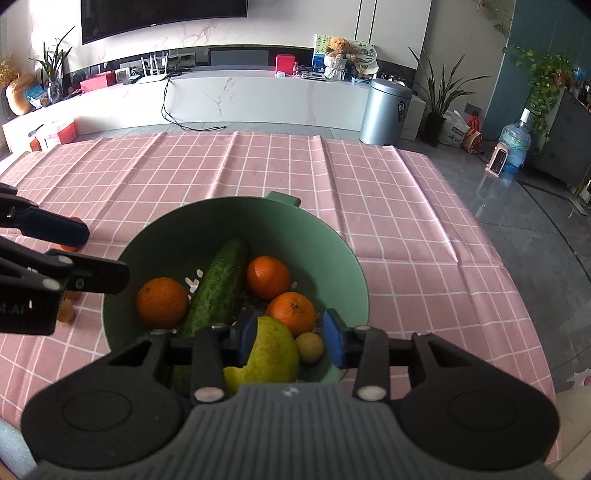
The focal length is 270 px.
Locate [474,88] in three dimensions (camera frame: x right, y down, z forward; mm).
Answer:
(1471, -1288, 1575)

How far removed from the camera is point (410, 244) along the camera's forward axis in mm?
352

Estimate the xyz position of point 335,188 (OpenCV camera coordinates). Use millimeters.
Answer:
(70, -94, 423)

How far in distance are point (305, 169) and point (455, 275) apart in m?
0.293

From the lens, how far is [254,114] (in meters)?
1.562

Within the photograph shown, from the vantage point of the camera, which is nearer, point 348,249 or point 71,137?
point 348,249

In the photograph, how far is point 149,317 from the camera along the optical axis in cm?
19.4

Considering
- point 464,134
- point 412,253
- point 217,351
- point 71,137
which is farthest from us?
point 464,134

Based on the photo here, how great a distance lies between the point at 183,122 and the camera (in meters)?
1.551

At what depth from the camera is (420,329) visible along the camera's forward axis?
0.262 meters

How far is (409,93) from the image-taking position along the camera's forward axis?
4.146 feet

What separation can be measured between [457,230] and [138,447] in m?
0.463

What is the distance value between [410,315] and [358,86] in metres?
1.616

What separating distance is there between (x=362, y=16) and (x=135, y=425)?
203.5 cm

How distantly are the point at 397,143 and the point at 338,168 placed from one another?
128.0 centimetres

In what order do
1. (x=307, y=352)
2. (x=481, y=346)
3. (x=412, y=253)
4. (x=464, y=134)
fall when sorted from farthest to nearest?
(x=464, y=134) > (x=412, y=253) > (x=481, y=346) > (x=307, y=352)

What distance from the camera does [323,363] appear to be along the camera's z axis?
0.202 m

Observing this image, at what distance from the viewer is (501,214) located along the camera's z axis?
4.024 ft

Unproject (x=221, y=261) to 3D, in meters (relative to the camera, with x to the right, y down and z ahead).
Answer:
(-0.061, 0.011, 0.237)

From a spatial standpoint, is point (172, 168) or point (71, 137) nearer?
point (172, 168)

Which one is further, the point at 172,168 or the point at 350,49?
the point at 350,49

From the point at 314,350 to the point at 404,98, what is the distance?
1.515 m

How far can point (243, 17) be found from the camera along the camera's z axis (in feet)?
3.991
